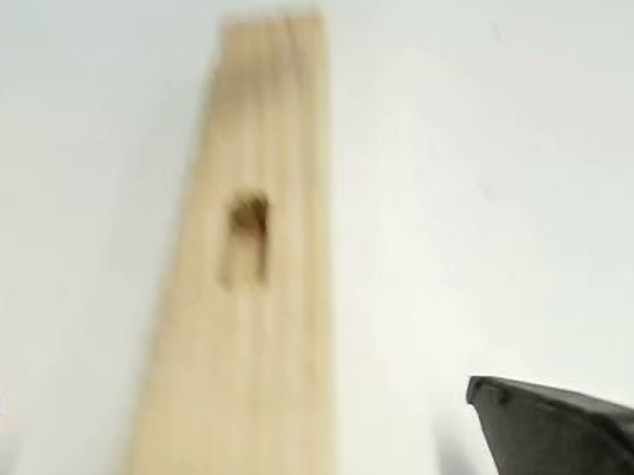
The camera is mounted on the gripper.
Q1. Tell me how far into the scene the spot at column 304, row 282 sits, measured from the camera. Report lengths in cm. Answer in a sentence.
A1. Looking through the camera, the spot at column 304, row 282 is about 10.4 cm away.

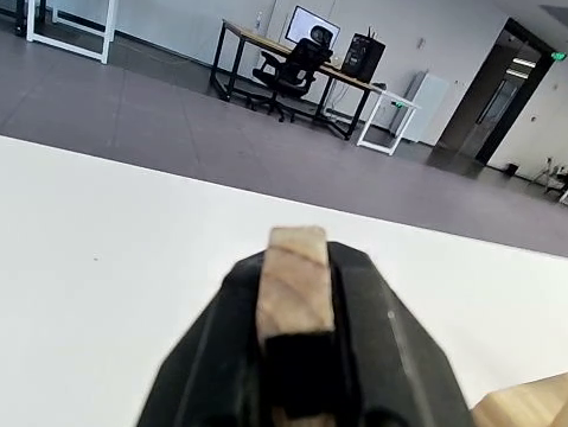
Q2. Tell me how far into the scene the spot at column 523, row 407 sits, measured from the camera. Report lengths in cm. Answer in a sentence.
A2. Looking through the camera, the spot at column 523, row 407 is about 24.8 cm away.

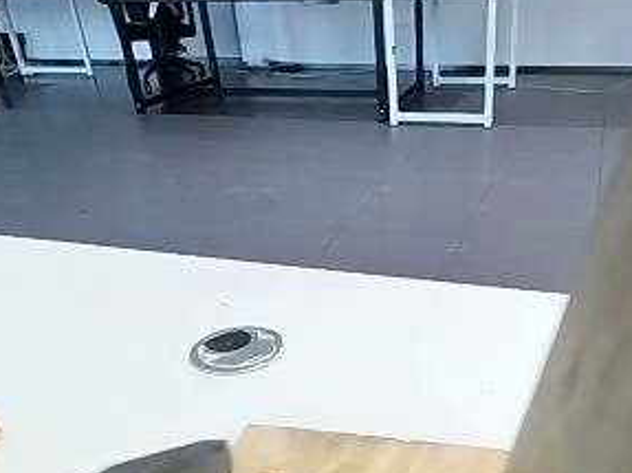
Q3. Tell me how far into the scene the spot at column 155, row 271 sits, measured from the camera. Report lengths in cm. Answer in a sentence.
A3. Looking through the camera, the spot at column 155, row 271 is about 50.0 cm away.

